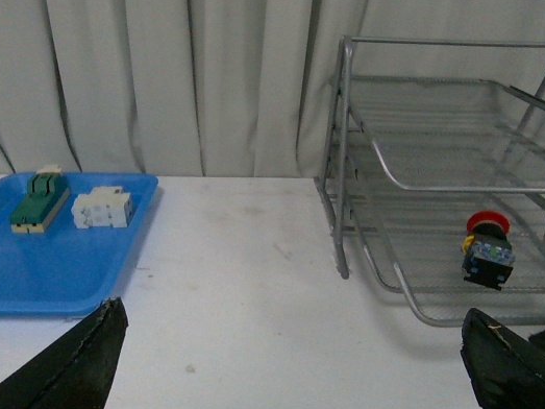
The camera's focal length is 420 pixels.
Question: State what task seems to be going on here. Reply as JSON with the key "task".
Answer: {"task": "sorting or moving small parts between a tray and a wire rack"}

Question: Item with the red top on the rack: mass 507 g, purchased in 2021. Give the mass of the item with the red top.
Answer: The item with the red top has a mass of 507 g.

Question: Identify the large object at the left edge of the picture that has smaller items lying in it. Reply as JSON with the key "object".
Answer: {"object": "blue tray"}

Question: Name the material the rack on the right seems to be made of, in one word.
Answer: Metal

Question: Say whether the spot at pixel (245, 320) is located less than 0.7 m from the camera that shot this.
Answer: Yes

